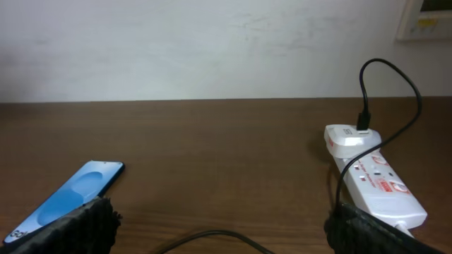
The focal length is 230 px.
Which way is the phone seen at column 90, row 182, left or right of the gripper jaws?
Left.

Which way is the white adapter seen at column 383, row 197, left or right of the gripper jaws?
Right.

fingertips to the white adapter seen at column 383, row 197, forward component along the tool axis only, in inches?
5.6 in forward.

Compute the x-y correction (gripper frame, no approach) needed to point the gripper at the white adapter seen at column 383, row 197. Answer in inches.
It's 7.5 in right and 4.8 in down.

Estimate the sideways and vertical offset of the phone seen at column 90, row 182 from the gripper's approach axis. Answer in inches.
You'd move 8.2 in left and 6.1 in down.

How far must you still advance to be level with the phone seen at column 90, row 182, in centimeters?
About 21.2 cm, forward only.

